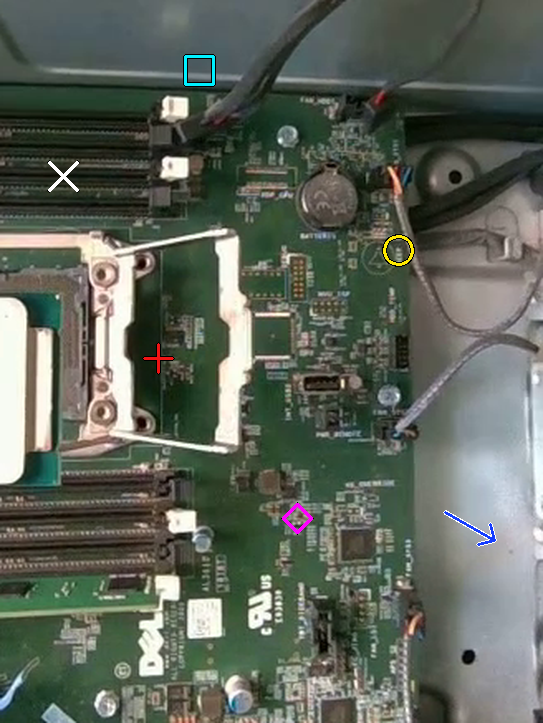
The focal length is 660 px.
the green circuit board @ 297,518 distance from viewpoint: 24 cm
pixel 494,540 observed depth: 26 cm
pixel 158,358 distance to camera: 23 cm
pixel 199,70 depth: 22 cm
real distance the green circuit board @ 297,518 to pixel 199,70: 16 cm
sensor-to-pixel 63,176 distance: 22 cm
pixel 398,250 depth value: 24 cm
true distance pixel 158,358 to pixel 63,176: 7 cm
